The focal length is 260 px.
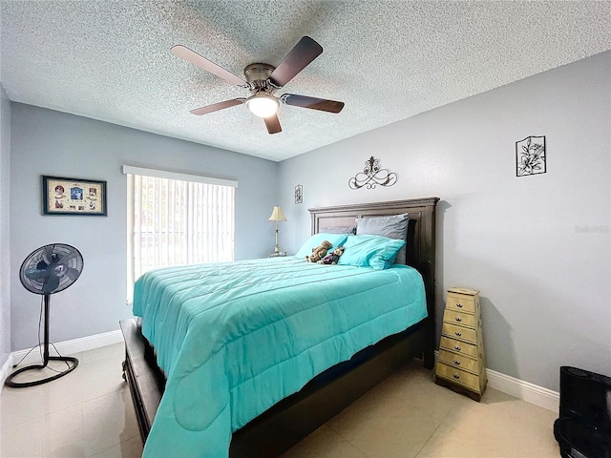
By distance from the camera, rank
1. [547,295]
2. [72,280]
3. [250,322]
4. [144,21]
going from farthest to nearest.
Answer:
[72,280]
[547,295]
[144,21]
[250,322]

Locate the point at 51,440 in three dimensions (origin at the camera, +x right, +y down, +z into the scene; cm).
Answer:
(-155, 128, 155)

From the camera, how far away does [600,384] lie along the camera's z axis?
153cm

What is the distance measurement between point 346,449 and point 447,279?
1681 mm

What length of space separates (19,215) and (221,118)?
7.03 ft

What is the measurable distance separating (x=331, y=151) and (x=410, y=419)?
10.2 feet

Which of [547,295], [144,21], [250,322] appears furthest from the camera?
[547,295]

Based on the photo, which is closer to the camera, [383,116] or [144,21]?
[144,21]

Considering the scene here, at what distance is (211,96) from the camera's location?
91.5 inches

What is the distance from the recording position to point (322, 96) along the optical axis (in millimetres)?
2305

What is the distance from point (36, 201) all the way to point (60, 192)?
204mm

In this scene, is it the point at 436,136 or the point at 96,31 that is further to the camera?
the point at 436,136

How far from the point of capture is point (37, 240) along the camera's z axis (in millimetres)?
2545

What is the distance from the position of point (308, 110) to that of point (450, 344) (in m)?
2.51

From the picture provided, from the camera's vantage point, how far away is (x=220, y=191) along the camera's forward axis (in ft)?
12.7

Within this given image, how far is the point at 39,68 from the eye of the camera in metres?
1.91

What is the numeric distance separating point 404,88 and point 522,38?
2.56 ft

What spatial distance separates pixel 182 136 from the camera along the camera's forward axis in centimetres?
337

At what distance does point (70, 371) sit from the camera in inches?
90.4

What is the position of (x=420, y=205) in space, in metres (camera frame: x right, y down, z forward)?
(1.15, -0.23, 2.55)

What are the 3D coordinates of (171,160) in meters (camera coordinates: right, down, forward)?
(-1.78, -0.91, 3.39)

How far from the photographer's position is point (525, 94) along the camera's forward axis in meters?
2.02
